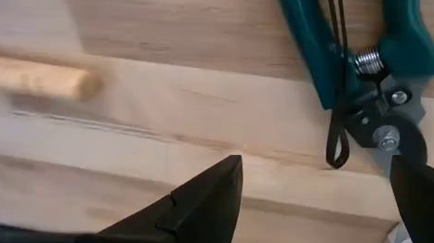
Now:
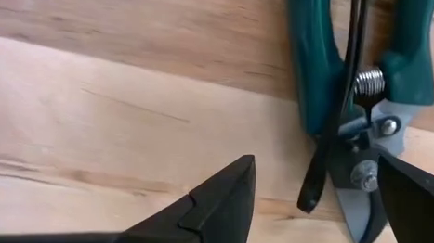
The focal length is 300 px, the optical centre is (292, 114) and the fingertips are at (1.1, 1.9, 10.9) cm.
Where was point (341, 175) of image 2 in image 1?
[364, 138]
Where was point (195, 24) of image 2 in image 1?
[226, 34]
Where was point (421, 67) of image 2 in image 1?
[418, 44]
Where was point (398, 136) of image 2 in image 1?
[413, 103]
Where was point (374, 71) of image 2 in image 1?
[372, 53]
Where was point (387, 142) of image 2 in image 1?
[403, 108]
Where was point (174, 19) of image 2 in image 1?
[211, 32]
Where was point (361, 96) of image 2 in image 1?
[364, 75]
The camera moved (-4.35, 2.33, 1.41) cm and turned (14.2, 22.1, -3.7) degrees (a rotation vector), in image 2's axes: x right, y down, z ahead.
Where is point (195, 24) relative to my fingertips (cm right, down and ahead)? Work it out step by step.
Match in image 1: (226, 34)
Lens distortion: small
Without the rotation = (226, 34) rotated by (-14.2, -22.1, 3.7) degrees = (95, 95)
Shift in x = 95 - 195 = -100 px
Pixels from centre = 95 - 292 = -197 px
Depth = (focal length × move right - pixels from centre × move ahead) / shift = (300 × (-4.35) - (-197) × 1.41) / (-100) = (-1305 - (-277.77)) / (-100) = -1027.23 / (-100) = 10.3 cm
Right of the camera = (x - centre x) × depth / focal length = (195 - 292) × 10.3 / 300 = -3.3 cm
Down from the camera = (y - centre y) × depth / focal length = (24 - 114) × 10.3 / 300 = -3.1 cm
Offset = (right, down, depth) - fingertips = (-3.3, -3.1, 10.3) - (1.1, 1.9, 10.9) = (-4.4, -5.0, -0.6) cm
If I closed now, would that point be between the fingertips? no
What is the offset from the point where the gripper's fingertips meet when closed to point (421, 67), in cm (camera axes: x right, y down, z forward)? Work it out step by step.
Match in image 1: (418, 44)
Lens distortion: small
Without the rotation = (418, 44) rotated by (-14.2, -22.1, 3.7) degrees = (295, 127)
Shift in x = 295 - 421 = -126 px
Pixels from centre = 295 - 292 = 3 px
Depth = (focal length × move right - pixels from centre × move ahead) / shift = (300 × (-4.35) - 3 × 1.41) / (-126) = (-1305 - 4.23) / (-126) = -1309.23 / (-126) = 10.4 cm
Right of the camera = (x - centre x) × depth / focal length = (421 - 292) × 10.4 / 300 = 4.5 cm
Down from the camera = (y - centre y) × depth / focal length = (67 - 114) × 10.4 / 300 = -1.6 cm
Offset = (right, down, depth) - fingertips = (4.5, -1.6, 10.4) - (1.1, 1.9, 10.9) = (3.4, -3.5, -0.5) cm
If I closed now, would that point be between the fingertips? no
